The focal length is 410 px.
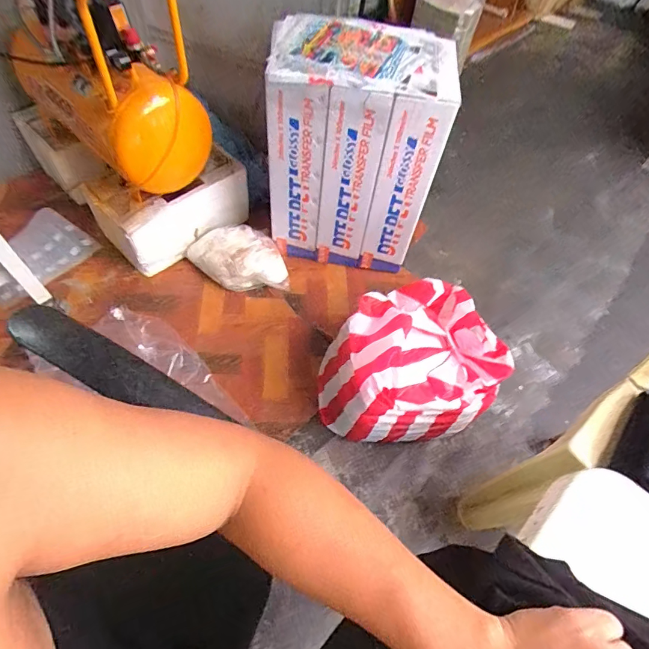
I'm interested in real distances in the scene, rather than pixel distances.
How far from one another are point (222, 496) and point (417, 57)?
3.736 ft

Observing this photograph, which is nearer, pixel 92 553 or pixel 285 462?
pixel 92 553

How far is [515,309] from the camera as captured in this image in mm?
1530

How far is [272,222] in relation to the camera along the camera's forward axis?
1426mm

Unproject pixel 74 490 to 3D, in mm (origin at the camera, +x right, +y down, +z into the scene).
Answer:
(-118, 78, 196)

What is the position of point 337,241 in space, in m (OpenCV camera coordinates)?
(0.045, -0.289, 1.453)

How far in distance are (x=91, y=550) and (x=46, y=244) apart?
1590mm

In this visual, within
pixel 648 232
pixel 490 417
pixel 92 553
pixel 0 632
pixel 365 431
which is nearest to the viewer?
pixel 0 632

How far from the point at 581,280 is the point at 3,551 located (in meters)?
1.878

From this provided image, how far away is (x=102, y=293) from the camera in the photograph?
1.445m

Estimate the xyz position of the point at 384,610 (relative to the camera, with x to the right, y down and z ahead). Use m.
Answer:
(0.040, 0.192, 0.278)

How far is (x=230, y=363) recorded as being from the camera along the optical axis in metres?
1.299

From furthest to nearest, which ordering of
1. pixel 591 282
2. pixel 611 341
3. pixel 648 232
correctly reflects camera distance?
pixel 648 232, pixel 591 282, pixel 611 341

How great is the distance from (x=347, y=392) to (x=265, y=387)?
30.6cm

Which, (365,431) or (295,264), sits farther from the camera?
(295,264)

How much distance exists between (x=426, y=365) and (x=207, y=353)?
2.394 feet

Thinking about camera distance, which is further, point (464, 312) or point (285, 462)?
point (464, 312)

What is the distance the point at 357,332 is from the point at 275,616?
69.6 centimetres

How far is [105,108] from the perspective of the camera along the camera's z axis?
1075 millimetres

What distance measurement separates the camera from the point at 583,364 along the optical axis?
140.5 cm

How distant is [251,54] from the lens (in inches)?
69.44

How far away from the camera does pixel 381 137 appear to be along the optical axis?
1077 mm

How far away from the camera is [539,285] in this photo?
1611mm
